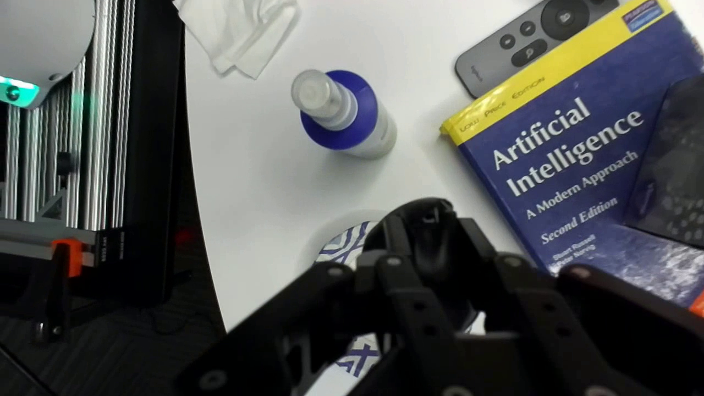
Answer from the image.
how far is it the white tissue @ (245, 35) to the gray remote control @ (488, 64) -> 23.5 centimeters
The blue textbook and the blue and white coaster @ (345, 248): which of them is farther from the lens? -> The blue and white coaster
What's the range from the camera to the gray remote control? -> 36.3 centimeters
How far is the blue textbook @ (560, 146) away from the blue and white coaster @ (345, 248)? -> 20.1 centimeters
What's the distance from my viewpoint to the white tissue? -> 40.0 centimeters
